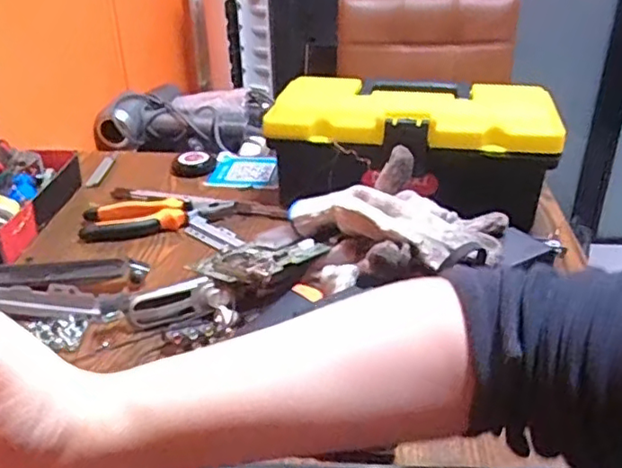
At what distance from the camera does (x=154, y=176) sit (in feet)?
2.715

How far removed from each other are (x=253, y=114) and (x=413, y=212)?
0.640 meters

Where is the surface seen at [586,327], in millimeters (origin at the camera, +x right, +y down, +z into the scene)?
(118, 40, 265)

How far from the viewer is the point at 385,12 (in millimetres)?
1171

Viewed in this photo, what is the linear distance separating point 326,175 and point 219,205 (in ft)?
0.414

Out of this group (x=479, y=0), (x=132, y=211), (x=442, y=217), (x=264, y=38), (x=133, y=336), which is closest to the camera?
(x=133, y=336)

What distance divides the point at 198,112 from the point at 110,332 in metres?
0.690

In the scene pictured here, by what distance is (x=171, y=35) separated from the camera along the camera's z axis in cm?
172.2

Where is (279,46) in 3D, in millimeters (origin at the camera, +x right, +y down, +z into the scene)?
(-105, -618, 2032)

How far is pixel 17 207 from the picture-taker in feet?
2.076

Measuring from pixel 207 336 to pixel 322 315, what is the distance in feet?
0.773

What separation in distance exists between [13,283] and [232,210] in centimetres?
24.5

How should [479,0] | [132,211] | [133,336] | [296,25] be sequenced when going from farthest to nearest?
[296,25], [479,0], [132,211], [133,336]

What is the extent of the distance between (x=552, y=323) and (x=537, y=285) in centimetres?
2.4

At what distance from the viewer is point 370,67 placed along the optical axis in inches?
55.01

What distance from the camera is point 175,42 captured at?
5.654ft

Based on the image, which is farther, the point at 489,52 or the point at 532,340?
the point at 489,52

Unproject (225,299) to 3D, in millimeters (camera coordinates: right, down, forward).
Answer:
(-73, 55, 522)

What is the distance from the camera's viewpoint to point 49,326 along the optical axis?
0.513 m

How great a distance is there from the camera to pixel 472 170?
2.118ft

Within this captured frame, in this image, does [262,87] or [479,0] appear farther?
[262,87]

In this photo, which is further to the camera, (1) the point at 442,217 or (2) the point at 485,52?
(2) the point at 485,52

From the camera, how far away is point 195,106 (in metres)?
1.143
